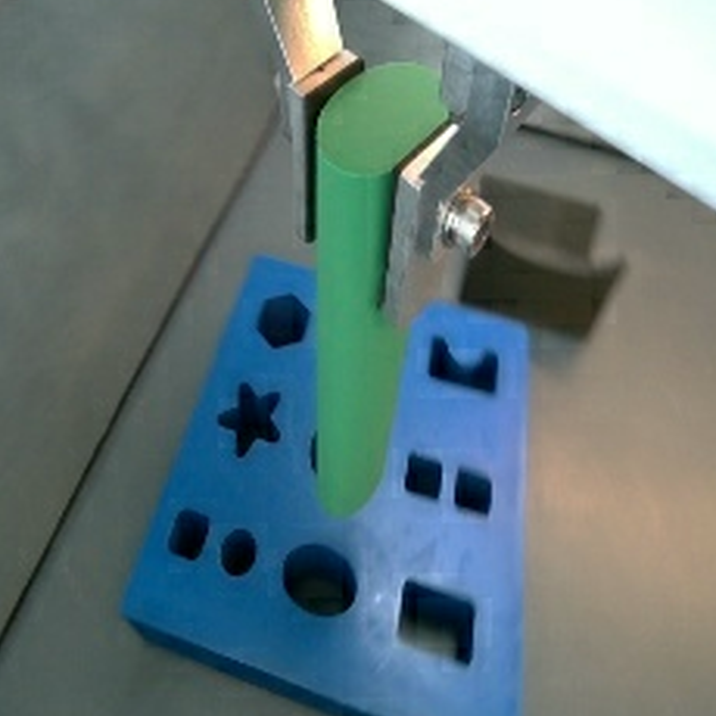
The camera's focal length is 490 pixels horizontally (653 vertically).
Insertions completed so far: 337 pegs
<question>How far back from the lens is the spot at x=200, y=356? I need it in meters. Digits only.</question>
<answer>0.420</answer>
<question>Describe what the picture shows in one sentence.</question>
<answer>A metal gripper holds a long green peg above a blue board with variously shaped holes on a grey surface.</answer>
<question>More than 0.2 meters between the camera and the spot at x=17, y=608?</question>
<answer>yep</answer>
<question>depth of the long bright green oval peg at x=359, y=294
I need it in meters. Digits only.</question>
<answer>0.143</answer>
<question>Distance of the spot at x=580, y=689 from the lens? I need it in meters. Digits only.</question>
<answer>0.320</answer>
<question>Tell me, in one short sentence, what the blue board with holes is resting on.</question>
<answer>The blue board is resting on a grey surface.</answer>
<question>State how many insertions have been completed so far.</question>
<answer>337 pegs</answer>
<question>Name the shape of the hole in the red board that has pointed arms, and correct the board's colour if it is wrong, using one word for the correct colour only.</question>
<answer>Blue</answer>
